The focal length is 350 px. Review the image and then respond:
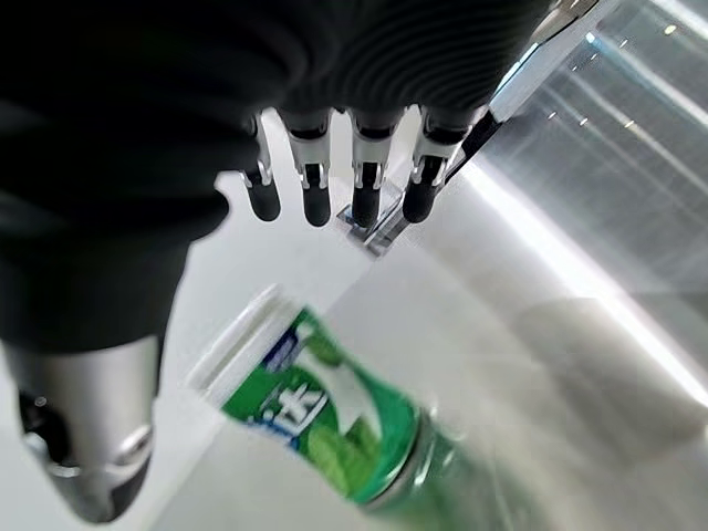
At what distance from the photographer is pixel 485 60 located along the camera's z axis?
74 mm

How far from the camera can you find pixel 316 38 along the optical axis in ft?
0.183

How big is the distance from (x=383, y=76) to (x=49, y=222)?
68mm

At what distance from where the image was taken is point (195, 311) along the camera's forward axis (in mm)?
587

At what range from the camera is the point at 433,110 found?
0.102m

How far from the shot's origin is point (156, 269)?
0.061 meters

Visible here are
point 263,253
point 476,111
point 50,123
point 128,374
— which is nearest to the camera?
point 50,123

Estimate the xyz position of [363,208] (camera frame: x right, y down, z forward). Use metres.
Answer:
(0.014, -0.041, 0.193)

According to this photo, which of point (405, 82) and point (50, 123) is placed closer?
point (50, 123)

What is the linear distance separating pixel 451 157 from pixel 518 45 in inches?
2.77

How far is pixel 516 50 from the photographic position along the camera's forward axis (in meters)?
0.074

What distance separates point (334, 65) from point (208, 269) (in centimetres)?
56.3

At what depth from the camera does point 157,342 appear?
7.0 cm

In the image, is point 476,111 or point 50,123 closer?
point 50,123

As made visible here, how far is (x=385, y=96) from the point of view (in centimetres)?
8.2

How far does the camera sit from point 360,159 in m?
0.161

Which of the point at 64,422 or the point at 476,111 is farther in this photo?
the point at 476,111

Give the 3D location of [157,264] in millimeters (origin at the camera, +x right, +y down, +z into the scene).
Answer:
(-31, -3, 60)

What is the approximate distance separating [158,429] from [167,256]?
617 millimetres

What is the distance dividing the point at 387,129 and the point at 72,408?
133 millimetres

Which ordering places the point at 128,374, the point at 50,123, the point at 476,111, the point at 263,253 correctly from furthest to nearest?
the point at 263,253, the point at 476,111, the point at 128,374, the point at 50,123

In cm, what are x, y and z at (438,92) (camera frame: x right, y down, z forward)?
(2.4, -4.5, 8.3)
